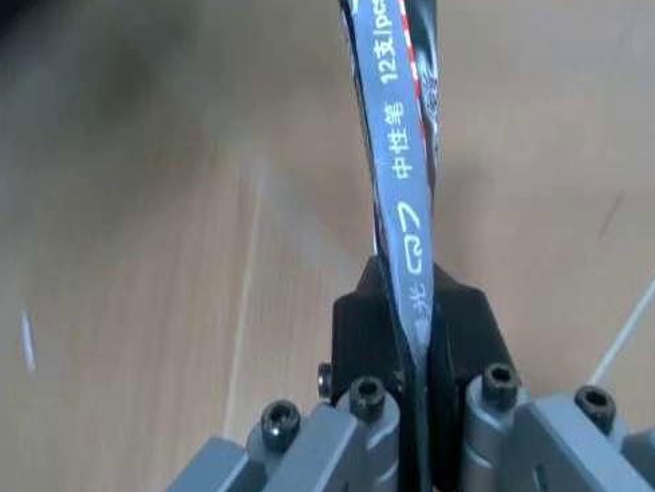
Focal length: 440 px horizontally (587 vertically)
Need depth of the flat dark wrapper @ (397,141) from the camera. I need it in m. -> The flat dark wrapper @ (397,141) sits about 0.118 metres away.
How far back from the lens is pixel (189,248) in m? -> The camera is 0.280 metres from pixel (189,248).
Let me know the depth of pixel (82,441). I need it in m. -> Approximately 0.241 metres.
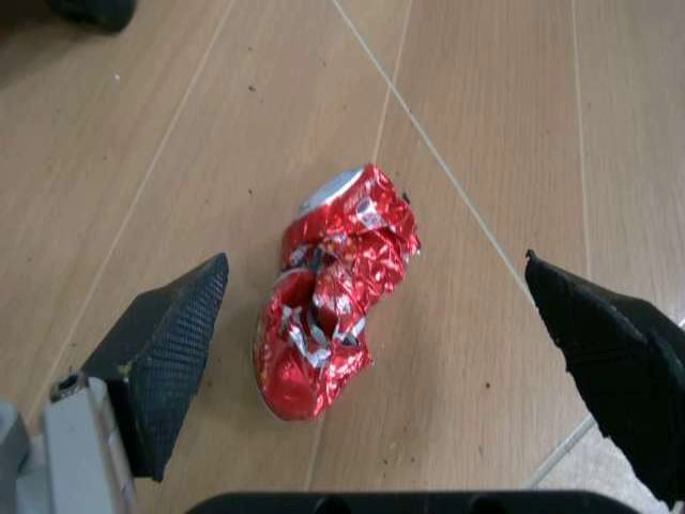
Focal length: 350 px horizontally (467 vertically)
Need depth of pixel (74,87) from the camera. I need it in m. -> Pixel (74,87) sits about 0.252 metres away.
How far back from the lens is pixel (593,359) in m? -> The camera is 0.091 metres from pixel (593,359).
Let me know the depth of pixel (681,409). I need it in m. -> Approximately 0.070 metres.
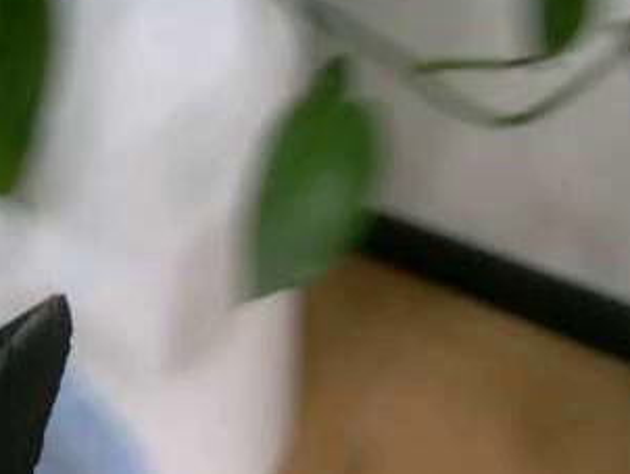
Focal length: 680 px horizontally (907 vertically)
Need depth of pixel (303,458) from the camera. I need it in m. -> Pixel (303,458) sits about 0.698 metres away.
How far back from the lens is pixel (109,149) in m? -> The camera is 0.460 metres from pixel (109,149).
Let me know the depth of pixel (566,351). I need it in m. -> Approximately 0.812 metres.
